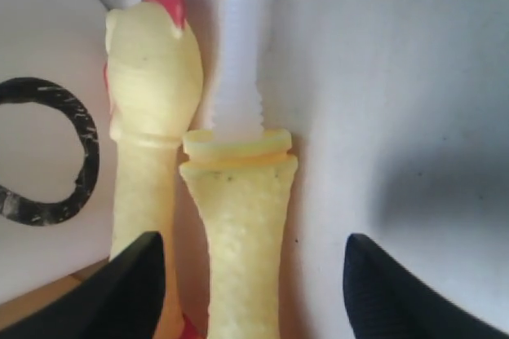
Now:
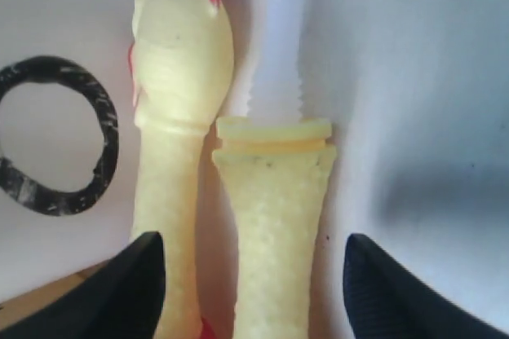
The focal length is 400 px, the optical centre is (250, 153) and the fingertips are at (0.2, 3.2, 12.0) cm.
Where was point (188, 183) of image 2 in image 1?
[163, 193]
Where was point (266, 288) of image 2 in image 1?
[234, 291]
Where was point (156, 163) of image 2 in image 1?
[131, 175]
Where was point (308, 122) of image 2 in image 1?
[269, 137]
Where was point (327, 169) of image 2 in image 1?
[287, 179]
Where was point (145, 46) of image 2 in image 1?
[116, 67]
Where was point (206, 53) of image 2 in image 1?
[173, 71]
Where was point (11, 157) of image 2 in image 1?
out of view
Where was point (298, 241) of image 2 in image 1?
[262, 246]
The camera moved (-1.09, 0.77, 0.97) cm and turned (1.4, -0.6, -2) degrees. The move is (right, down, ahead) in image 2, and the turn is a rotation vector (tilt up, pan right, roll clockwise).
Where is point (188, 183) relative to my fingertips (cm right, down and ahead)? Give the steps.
In image 1: (163, 193)
Lens distortion: small
Without the rotation = (163, 193) rotated by (-1.4, 0.6, 2) degrees = (166, 200)
Disparity in x = 166 - 188 = -22 px
Pixels from centre = 166 - 250 = -84 px
Depth = (focal length * move right - pixels from centre * move ahead) / disparity = (400 * (-1.09) - (-84) * 0.97) / (-22) = (-436 - (-81.48)) / (-22) = -354.52 / (-22) = 16.1 cm
Right of the camera = (x - centre x) * depth / focal length = (188 - 250) * 16.1 / 400 = -2.5 cm
Down from the camera = (y - centre y) * depth / focal length = (183 - 153) * 16.1 / 400 = 1.2 cm
Offset = (right, down, depth) - fingertips = (-2.5, 1.2, 16.1) - (0.2, 3.2, 12.0) = (-2.7, -2.0, 4.1) cm
If I closed now, would that point be between the fingertips? no
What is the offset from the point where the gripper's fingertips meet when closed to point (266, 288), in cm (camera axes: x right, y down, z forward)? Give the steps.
In image 1: (234, 291)
Lens distortion: small
Without the rotation = (234, 291) rotated by (-1.4, 0.6, 2) degrees = (233, 301)
Disparity in x = 233 - 266 = -33 px
Pixels from centre = 233 - 250 = -17 px
Depth = (focal length * move right - pixels from centre * move ahead) / disparity = (400 * (-1.09) - (-17) * 0.97) / (-33) = (-436 - (-16.49)) / (-33) = -419.51 / (-33) = 12.7 cm
Right of the camera = (x - centre x) * depth / focal length = (266 - 250) * 12.7 / 400 = 0.5 cm
Down from the camera = (y - centre y) * depth / focal length = (288 - 153) * 12.7 / 400 = 4.3 cm
Offset = (right, down, depth) - fingertips = (0.5, 4.3, 12.7) - (0.2, 3.2, 12.0) = (0.3, 1.1, 0.7) cm
If I closed now, would that point be between the fingertips? maybe
